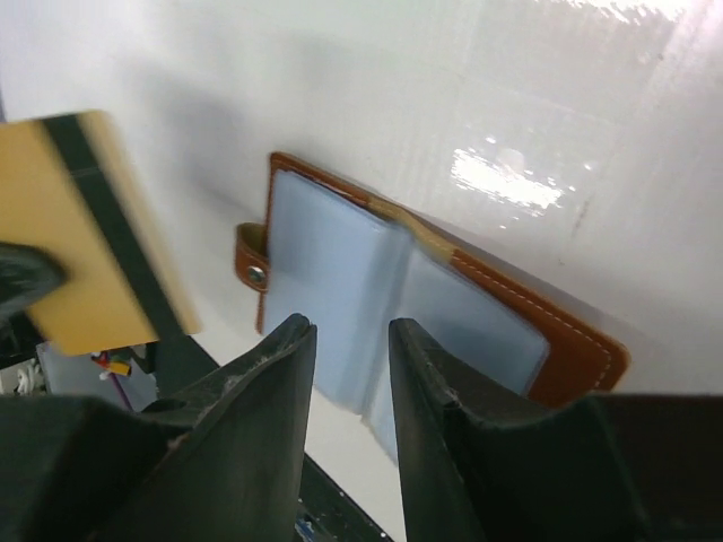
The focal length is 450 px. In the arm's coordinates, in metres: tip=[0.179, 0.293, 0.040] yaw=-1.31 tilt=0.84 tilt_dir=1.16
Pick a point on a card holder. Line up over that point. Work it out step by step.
Card holder: at (340, 256)
Going straight down, the gripper lands at: (396, 298)
Gap right in the picture ≈ -0.027 m
Gap up in the picture ≈ 0.010 m
Picture right, in the arm's axes = (cos(yaw), sin(yaw)) = (cos(-1.31), sin(-1.31)) = (0.258, -0.966)
Picture up, in the arm's axes = (-sin(yaw), cos(yaw)) = (0.966, 0.258)
Move = gap right × picture right + gap up × picture up = -0.027 × (0.258, -0.966) + 0.010 × (0.966, 0.258) = (0.003, 0.029) m
Goal = tip + move = (0.179, 0.293) + (0.003, 0.029) = (0.182, 0.322) m
Distance to move = √(0.003² + 0.029²) = 0.029 m
Lined up before moving (within 0.02 m)? 0.029 ≥ 0.02, so no
